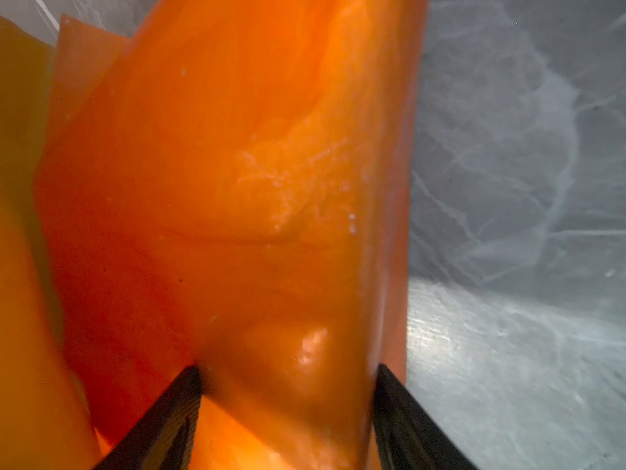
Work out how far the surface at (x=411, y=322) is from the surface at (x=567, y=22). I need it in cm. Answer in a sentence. The surface at (x=567, y=22) lies at a distance from the surface at (x=411, y=322) of about 11.7 centimeters.
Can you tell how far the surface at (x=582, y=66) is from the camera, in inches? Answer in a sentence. The surface at (x=582, y=66) sits 3.7 inches from the camera.
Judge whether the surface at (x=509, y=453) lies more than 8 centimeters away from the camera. Yes
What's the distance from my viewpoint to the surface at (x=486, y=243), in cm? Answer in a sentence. From the viewpoint of this photo, the surface at (x=486, y=243) is 11.6 centimeters away.
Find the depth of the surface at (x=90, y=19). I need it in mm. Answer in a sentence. The surface at (x=90, y=19) sits 157 millimeters from the camera.
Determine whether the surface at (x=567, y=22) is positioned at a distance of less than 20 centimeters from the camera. Yes
